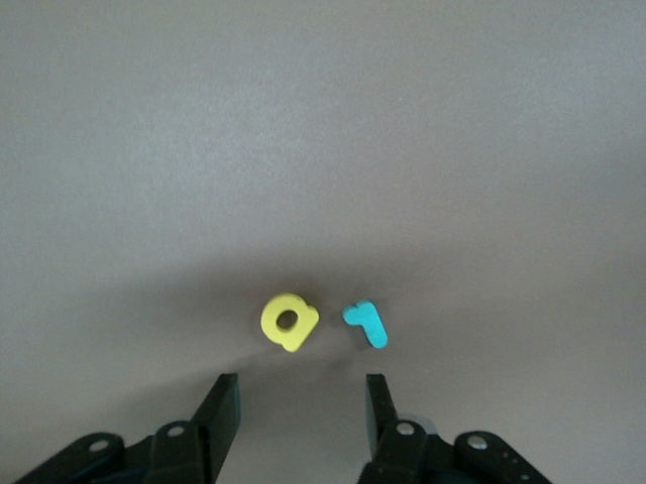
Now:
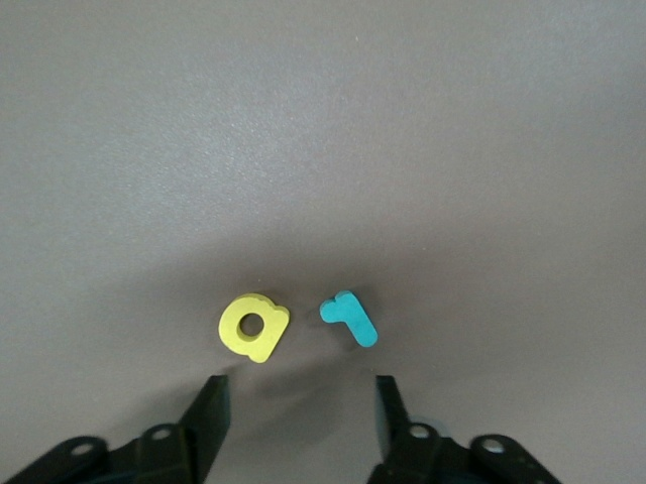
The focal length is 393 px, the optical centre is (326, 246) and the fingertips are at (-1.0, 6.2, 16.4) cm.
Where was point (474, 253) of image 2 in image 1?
[474, 278]
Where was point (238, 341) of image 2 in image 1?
[276, 331]
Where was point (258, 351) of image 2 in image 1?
[291, 342]
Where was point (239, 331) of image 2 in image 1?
[278, 323]
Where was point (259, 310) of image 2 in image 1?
[296, 307]
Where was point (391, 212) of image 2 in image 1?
[408, 240]
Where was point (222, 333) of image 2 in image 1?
[263, 323]
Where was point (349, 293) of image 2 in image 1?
[369, 303]
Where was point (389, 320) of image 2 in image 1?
[399, 327]
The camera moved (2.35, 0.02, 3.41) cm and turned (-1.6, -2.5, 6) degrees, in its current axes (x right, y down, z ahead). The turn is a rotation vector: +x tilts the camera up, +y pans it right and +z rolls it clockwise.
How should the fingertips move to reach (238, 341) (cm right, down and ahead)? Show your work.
Same point in image 1: (276, 331)
Lens distortion: small
Without the rotation = (276, 331) rotated by (1.6, 2.5, -6) degrees = (302, 323)
Disparity in x = 302 - 238 = 64 px
Pixels from centre = 302 - 326 = -24 px
Depth = (focal length * move right - pixels from centre * move ahead) / disparity = (393 * 2.35 - (-24) * 3.41) / 64 = (923.55 - (-81.84)) / 64 = 1005.39 / 64 = 15.7 cm
Right of the camera = (x - centre x) * depth / focal length = (238 - 326) * 15.7 / 393 = -3.5 cm
Down from the camera = (y - centre y) * depth / focal length = (341 - 246) * 15.7 / 393 = 3.8 cm
From the fingertips = (right, down, depth) - fingertips = (-3.5, 3.8, 15.7) - (-1.0, 6.2, 16.4) = (-2.5, -2.4, -0.7) cm
If I closed now, would that point be between the fingertips? no
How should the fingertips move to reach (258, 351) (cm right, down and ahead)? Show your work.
Same point in image 1: (291, 342)
Lens distortion: small
Without the rotation = (291, 342) rotated by (1.6, 2.5, -6) degrees = (318, 332)
Disparity in x = 318 - 258 = 60 px
Pixels from centre = 318 - 326 = -8 px
Depth = (focal length * move right - pixels from centre * move ahead) / disparity = (393 * 2.35 - (-8) * 3.41) / 60 = (923.55 - (-27.28)) / 60 = 950.83 / 60 = 15.8 cm
Right of the camera = (x - centre x) * depth / focal length = (258 - 326) * 15.8 / 393 = -2.7 cm
Down from the camera = (y - centre y) * depth / focal length = (351 - 246) * 15.8 / 393 = 4.2 cm
From the fingertips = (right, down, depth) - fingertips = (-2.7, 4.2, 15.8) - (-1.0, 6.2, 16.4) = (-1.7, -2.0, -0.6) cm
If I closed now, would that point be between the fingertips? no
